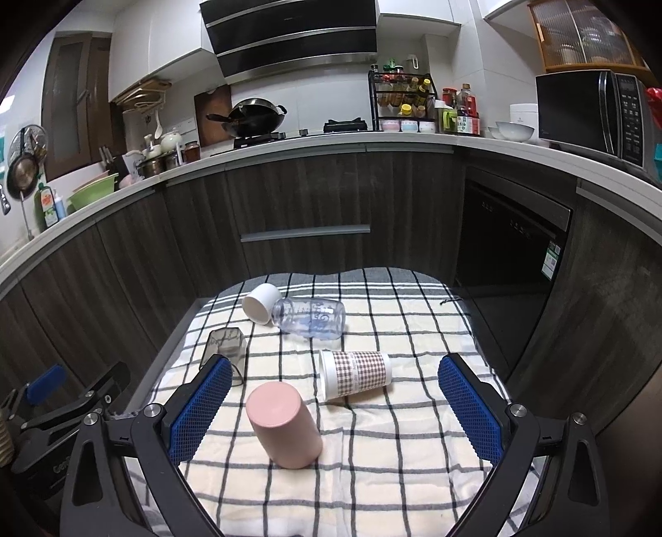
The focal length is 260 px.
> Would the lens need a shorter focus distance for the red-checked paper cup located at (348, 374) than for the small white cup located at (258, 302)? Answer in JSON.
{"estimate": "yes"}
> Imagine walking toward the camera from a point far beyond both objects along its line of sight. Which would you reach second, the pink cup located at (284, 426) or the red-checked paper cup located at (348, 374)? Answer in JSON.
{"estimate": "the pink cup"}
